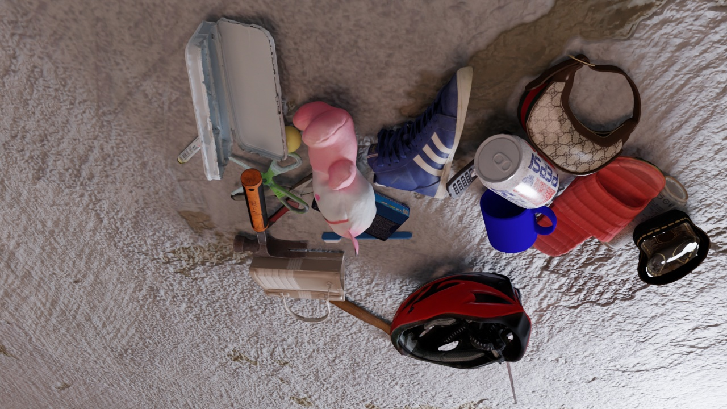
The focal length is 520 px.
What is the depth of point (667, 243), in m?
0.78
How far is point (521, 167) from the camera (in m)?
0.68
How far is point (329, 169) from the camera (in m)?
0.71
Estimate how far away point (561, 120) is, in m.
0.65
